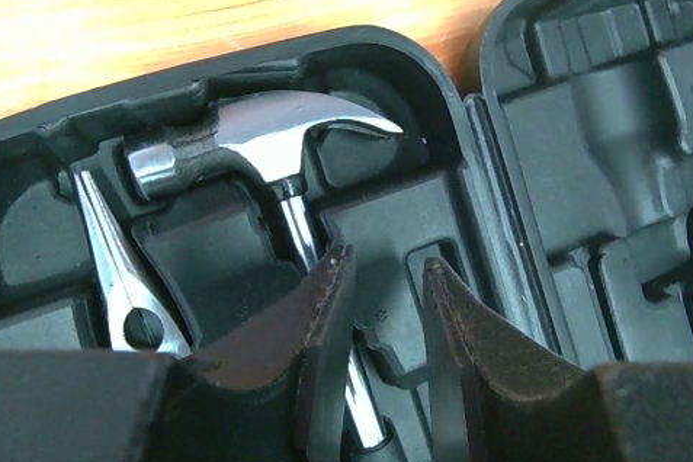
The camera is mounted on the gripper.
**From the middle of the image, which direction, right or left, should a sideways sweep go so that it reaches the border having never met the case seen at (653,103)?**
left

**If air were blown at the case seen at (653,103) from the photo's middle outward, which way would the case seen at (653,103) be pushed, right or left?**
right

